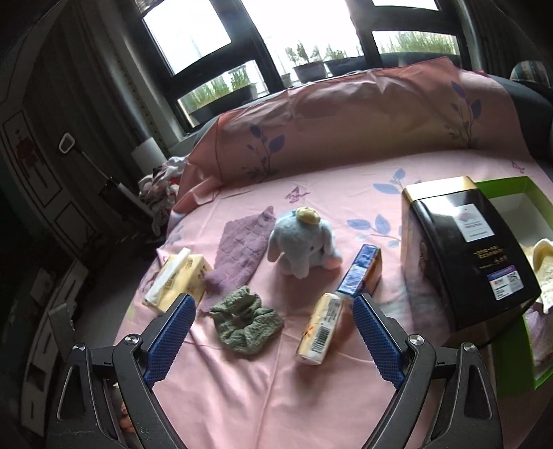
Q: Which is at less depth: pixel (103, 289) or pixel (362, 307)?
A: pixel (362, 307)
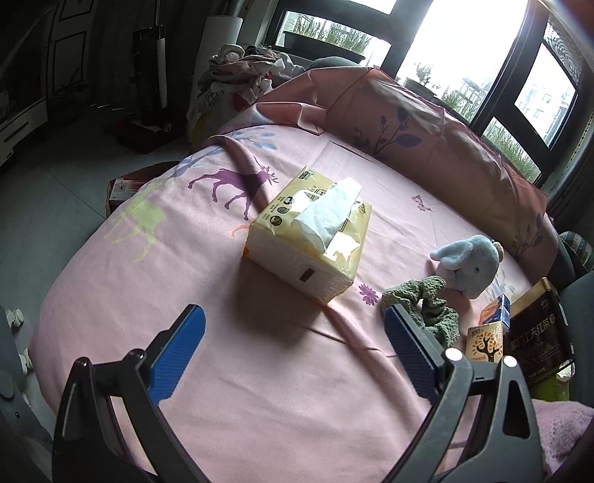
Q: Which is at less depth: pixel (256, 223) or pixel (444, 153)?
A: pixel (256, 223)
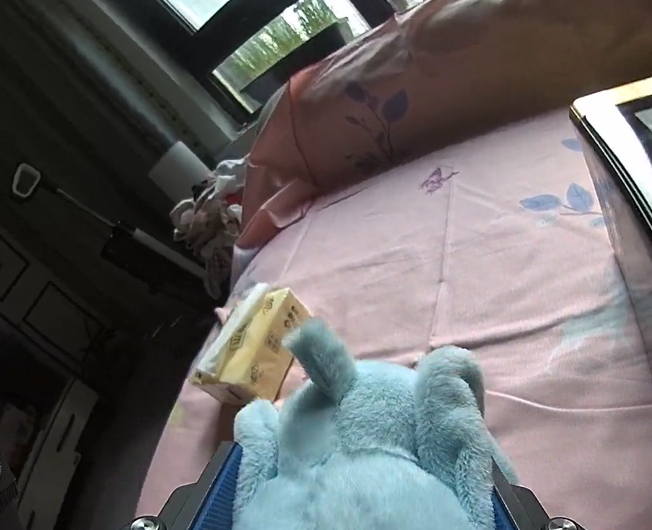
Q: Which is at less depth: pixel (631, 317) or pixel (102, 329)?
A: pixel (631, 317)
